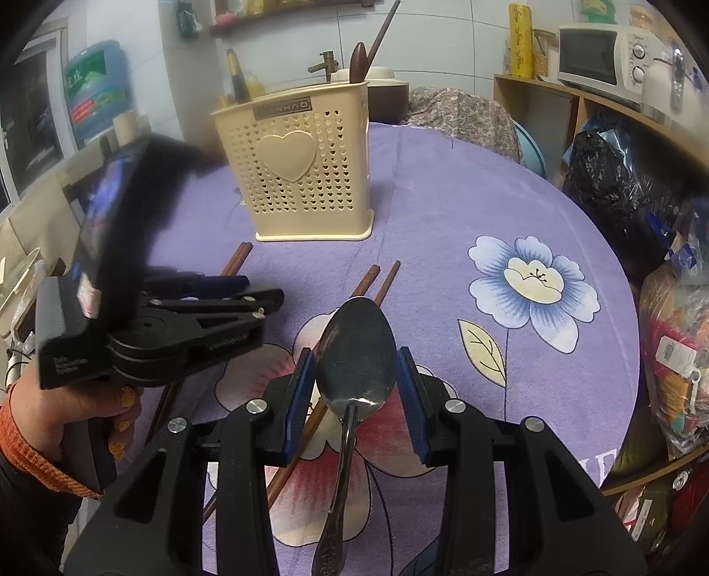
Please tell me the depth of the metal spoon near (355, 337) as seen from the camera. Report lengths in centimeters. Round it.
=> Roughly 11 centimeters.
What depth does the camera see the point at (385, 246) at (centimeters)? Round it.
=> Roughly 26 centimeters.
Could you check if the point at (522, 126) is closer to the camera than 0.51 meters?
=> No.
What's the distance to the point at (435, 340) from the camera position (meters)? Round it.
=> Roughly 0.18 meters.
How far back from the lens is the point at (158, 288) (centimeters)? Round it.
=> Roughly 15 centimeters.
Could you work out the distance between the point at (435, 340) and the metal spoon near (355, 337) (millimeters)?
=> Roughly 91 millimeters.
